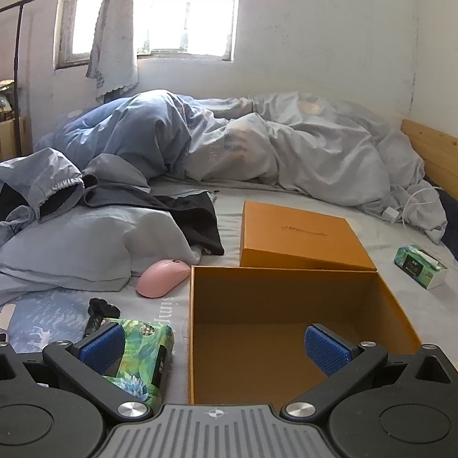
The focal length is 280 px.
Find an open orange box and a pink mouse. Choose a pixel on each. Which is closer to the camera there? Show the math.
Open orange box: pixel (286, 300), depth: about 38.8 cm
Pink mouse: pixel (163, 283), depth: about 46.3 cm
Compare the depths: 38.8 < 46.3
Answer: open orange box
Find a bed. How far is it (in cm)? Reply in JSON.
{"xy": [438, 304], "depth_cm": 48.8}
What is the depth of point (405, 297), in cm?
50.6
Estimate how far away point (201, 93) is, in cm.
115.3
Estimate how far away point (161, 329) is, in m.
0.335
